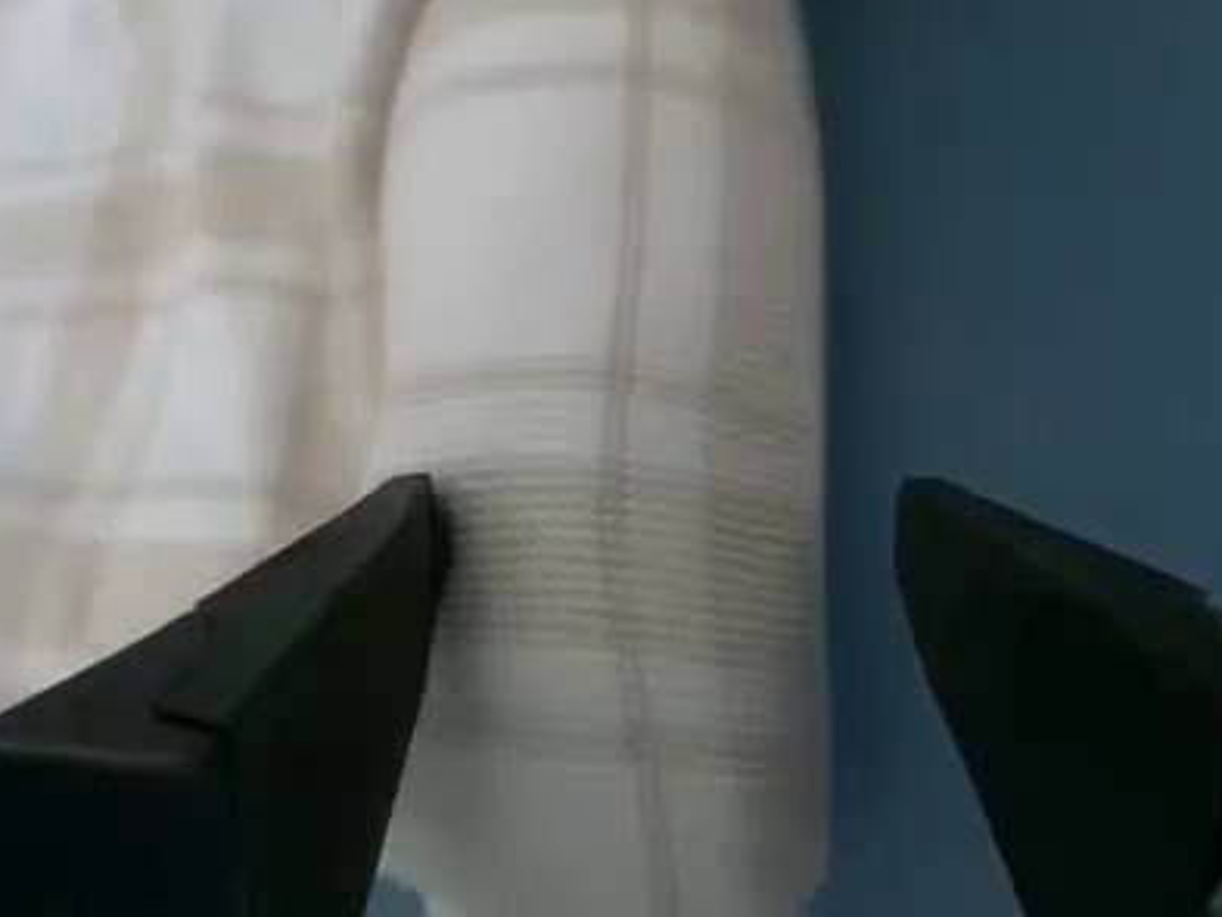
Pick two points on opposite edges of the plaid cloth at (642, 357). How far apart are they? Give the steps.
Physical size ≈ 5.3 cm
Edge pixels: (385, 360), (817, 355)
Size in pixels = √((817 - 385)² + (360 - 355)²) = 432 px
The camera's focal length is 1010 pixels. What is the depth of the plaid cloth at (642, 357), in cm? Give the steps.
Distance from the camera = focal length × physical size / size in pixels = 1010 × 5.3 / 432 = 12.4 cm
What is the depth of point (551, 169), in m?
0.120
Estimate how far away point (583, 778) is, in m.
0.106
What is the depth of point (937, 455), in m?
0.161
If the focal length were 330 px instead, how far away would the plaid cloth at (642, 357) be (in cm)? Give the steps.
Distance from the camera = focal length × physical size / size in pixels = 330 × 5.3 / 432 = 4.0 cm
